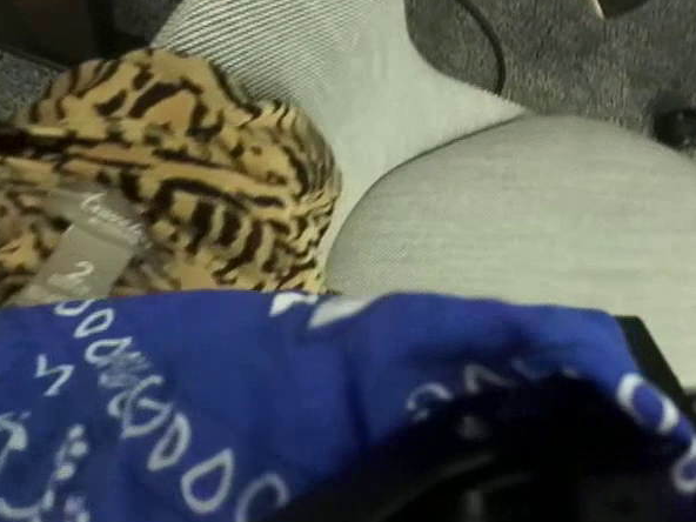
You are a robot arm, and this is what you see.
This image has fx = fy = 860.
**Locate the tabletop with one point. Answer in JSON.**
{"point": null}

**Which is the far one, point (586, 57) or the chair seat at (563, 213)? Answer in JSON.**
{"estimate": "point (586, 57)"}

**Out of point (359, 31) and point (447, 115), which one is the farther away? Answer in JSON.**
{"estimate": "point (447, 115)"}

